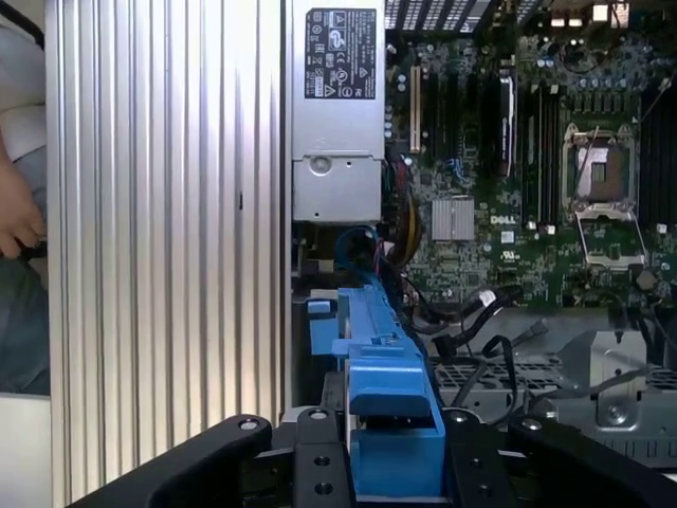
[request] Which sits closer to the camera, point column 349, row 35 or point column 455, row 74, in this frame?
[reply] Point column 349, row 35.
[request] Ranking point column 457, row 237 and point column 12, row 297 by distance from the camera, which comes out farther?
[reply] Point column 12, row 297.
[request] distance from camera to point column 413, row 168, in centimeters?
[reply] About 43.8 centimetres.
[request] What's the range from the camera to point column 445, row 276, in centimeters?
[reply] About 44.3 centimetres.
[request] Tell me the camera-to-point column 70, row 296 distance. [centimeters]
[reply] About 47.3 centimetres.
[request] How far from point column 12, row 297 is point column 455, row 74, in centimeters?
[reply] About 79.2 centimetres.
